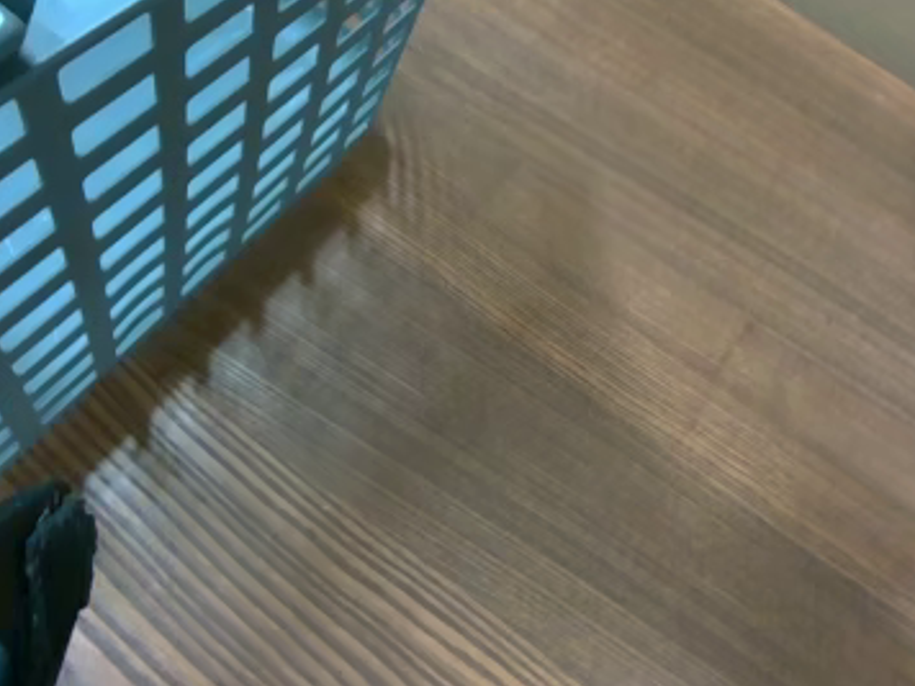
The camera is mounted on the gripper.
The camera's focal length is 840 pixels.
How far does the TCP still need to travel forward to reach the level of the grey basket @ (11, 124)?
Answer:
9.5 centimetres
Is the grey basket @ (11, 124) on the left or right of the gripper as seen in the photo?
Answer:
Left
